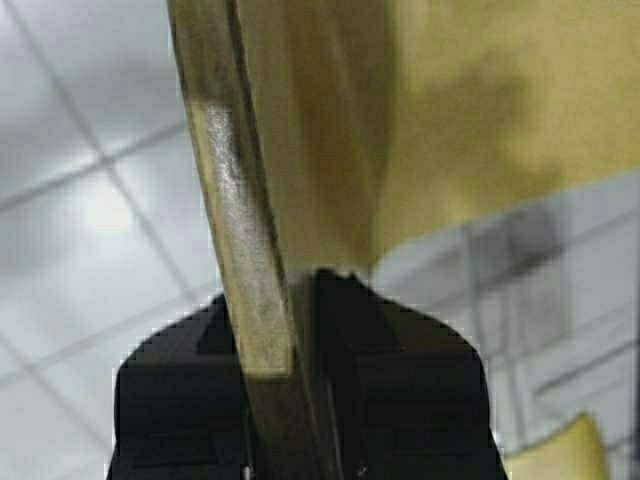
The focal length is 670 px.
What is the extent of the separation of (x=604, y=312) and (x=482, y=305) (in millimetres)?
277

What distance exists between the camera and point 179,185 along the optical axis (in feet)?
2.95

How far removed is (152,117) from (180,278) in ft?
0.81

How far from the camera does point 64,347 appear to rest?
3.165 feet

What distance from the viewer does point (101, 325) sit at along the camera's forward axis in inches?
37.76

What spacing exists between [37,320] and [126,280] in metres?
0.14

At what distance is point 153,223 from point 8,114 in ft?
0.74

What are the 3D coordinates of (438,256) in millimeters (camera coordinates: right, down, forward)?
(190, -4, 1084)

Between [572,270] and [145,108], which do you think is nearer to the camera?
[145,108]

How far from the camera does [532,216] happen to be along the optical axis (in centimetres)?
108.6

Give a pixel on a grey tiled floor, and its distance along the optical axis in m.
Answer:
(89, 200), 0.878 m

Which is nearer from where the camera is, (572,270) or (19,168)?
(19,168)

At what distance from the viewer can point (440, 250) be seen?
1078 mm

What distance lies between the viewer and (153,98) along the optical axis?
0.83m

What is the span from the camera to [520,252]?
1.12 meters

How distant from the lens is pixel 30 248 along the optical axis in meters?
0.89

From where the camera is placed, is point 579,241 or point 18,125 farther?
point 579,241

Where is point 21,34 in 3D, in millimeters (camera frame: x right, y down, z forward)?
(-339, -253, 748)
